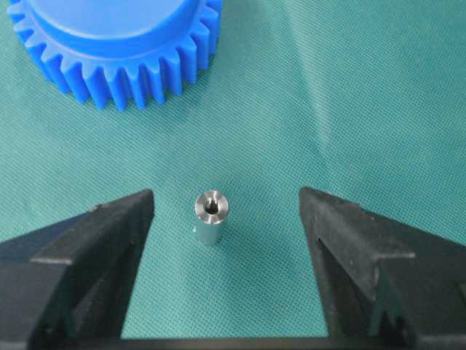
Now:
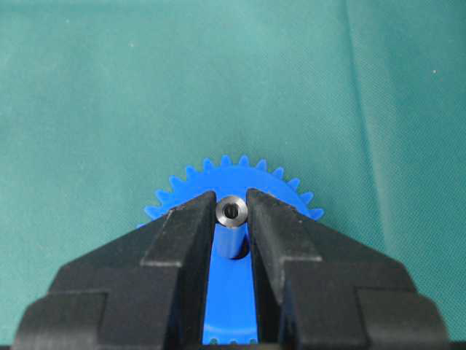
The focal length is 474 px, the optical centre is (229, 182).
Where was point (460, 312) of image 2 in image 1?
[363, 37]
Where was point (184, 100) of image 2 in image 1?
out of view
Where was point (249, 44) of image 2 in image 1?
out of view
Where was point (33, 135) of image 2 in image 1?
out of view
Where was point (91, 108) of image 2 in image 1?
out of view
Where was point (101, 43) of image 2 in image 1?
out of view
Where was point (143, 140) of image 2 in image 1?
out of view
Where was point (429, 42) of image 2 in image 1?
out of view
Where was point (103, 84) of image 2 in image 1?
out of view
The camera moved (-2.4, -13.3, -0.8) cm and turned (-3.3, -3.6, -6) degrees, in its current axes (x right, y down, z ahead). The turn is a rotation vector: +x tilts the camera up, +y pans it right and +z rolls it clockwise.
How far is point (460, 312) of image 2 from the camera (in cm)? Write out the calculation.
Match in image 1: (363, 37)
Lens distortion: small
Without the rotation = (363, 37) rotated by (3.3, 3.6, 6) degrees = (415, 20)
Disparity in y = 20 - 312 = -292 px
Pixels from centre = 20 - 182 = -162 px
Depth = (focal length · move down - pixels from centre · move ahead) / disparity = (474 · (-13.3) - (-162) · (-0.8)) / (-292) = (-6304.2 - 129.6) / (-292) = -6433.8 / (-292) = 22.0 cm
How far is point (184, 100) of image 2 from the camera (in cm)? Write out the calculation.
Match in image 1: out of view, so can't triangulate
Depth by eye ≈ 25.6 cm
